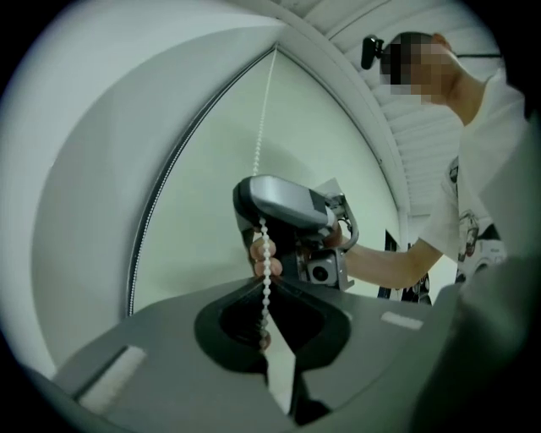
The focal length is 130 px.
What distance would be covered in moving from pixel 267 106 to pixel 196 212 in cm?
43.2

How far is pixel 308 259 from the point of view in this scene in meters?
0.148

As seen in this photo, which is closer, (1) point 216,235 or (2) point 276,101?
(1) point 216,235

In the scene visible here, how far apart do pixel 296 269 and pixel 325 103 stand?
104.4 cm

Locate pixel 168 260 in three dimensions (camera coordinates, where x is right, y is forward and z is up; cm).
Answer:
(-18.8, 19.8, -8.4)

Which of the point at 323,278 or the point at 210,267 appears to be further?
the point at 210,267

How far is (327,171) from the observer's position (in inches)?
20.33

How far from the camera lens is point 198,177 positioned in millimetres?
244

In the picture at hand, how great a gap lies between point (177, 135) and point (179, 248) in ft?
0.807

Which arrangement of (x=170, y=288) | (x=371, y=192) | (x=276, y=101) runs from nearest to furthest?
(x=170, y=288)
(x=276, y=101)
(x=371, y=192)

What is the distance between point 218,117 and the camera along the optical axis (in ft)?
0.910

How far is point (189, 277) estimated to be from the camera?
21.4cm

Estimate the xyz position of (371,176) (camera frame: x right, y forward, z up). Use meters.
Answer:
(0.920, 0.940, 0.351)

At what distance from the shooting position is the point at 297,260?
14.3 cm

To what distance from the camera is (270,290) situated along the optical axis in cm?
8.9

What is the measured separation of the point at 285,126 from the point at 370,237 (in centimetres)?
87.2

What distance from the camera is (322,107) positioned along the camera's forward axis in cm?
62.7

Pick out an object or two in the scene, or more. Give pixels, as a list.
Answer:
- bead chain (266,269)
